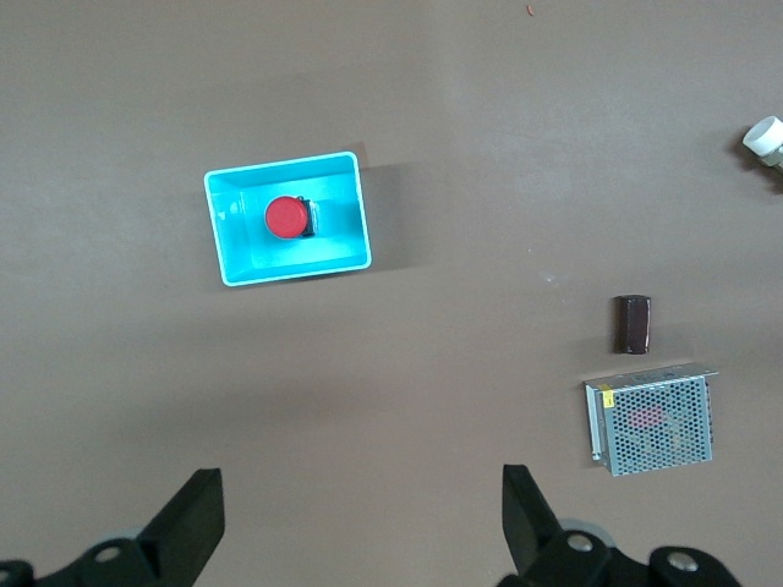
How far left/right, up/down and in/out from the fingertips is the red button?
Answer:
Left by 89 millimeters, up by 111 millimeters and forward by 280 millimeters.
